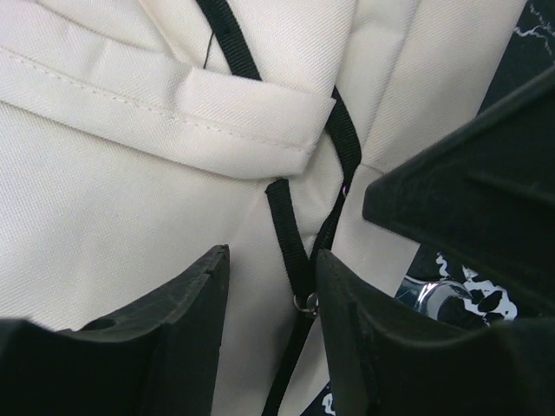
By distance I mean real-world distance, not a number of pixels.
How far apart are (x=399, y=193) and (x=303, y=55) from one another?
70 mm

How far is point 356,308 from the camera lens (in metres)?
0.09

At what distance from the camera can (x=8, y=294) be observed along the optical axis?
0.487ft

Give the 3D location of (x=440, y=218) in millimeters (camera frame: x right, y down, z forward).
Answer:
(45, 3, 103)

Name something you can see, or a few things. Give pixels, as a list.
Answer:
- small metal ring [308, 302]

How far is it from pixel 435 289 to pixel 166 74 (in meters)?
0.18

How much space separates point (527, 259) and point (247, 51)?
11.5 centimetres

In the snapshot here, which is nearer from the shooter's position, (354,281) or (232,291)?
(354,281)

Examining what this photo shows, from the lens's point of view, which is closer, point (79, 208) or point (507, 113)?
point (507, 113)

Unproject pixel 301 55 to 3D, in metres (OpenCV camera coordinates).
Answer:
(0.009, -0.059, 0.145)

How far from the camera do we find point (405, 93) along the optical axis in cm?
16.3

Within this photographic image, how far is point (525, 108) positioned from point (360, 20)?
0.09 metres

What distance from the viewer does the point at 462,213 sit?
0.324 feet

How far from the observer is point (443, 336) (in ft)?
0.23

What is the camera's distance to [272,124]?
0.477 feet

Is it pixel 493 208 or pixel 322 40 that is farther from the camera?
pixel 322 40

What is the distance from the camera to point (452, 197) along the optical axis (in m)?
0.10

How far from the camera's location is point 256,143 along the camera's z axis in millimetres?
146
